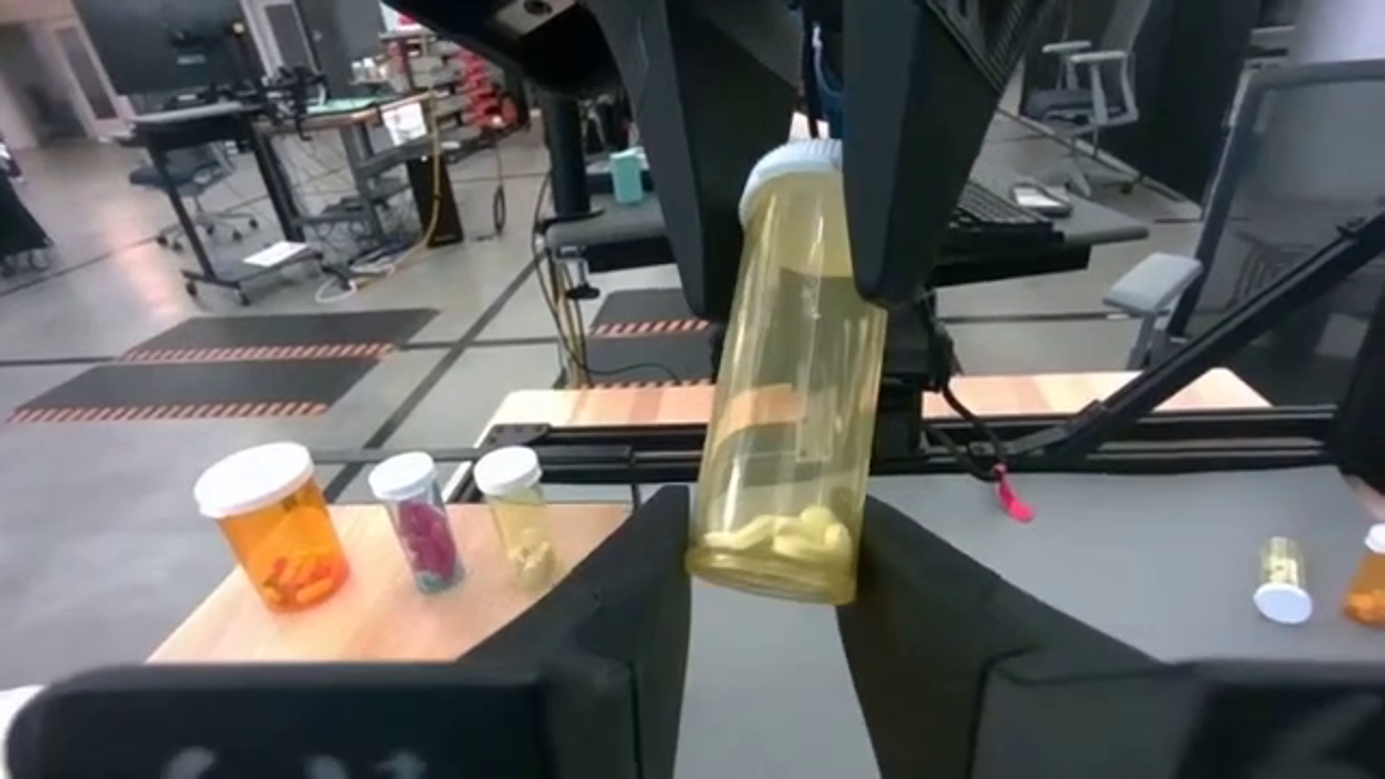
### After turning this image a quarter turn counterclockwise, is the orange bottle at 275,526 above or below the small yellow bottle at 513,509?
below

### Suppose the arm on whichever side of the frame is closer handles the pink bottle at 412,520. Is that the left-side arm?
yes

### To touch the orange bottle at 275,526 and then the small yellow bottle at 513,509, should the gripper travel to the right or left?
right

